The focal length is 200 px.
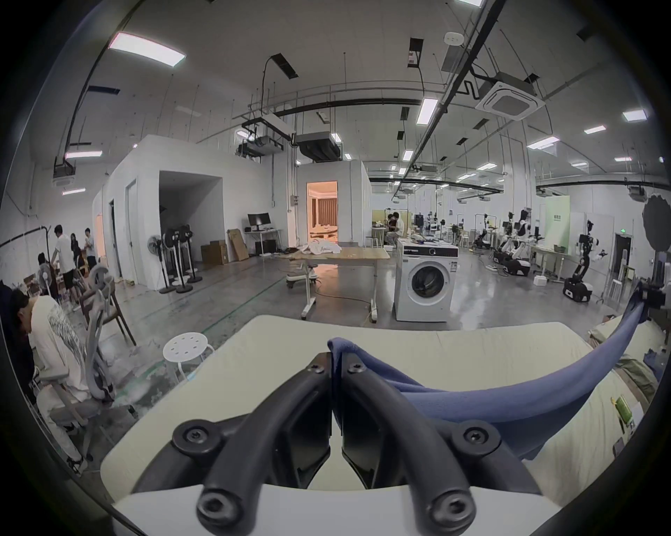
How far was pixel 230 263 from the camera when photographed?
487.2 centimetres

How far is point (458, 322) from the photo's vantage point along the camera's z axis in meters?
1.944

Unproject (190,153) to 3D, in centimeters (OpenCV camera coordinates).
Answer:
(-333.2, -264.7, 323.2)

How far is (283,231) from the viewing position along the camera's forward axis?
6489 mm

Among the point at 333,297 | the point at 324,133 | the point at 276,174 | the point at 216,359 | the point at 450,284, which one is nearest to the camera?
the point at 216,359

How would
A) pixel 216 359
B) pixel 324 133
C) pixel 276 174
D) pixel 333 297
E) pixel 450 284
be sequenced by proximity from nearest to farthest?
pixel 216 359
pixel 450 284
pixel 333 297
pixel 324 133
pixel 276 174

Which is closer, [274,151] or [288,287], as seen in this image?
[288,287]

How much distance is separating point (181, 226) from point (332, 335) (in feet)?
12.677

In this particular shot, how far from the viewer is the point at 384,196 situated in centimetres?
759.1

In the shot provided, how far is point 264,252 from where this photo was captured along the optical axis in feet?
18.784

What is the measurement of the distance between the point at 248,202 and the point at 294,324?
566.2 centimetres

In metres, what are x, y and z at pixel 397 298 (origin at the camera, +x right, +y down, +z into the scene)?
(0.685, 0.340, 2.141)

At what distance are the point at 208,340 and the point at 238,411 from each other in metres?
1.555

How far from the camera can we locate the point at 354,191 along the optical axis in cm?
644.5

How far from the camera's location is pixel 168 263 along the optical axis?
13.374ft

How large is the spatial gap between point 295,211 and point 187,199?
3794mm

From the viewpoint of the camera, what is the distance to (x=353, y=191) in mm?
6456

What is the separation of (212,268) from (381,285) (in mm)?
4040

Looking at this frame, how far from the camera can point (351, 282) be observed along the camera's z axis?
342.6 centimetres

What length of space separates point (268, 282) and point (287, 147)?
5.012 m

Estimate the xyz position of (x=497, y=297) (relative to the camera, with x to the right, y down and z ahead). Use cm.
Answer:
(260.5, 46.7, 249.6)

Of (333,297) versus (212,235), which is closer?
(333,297)
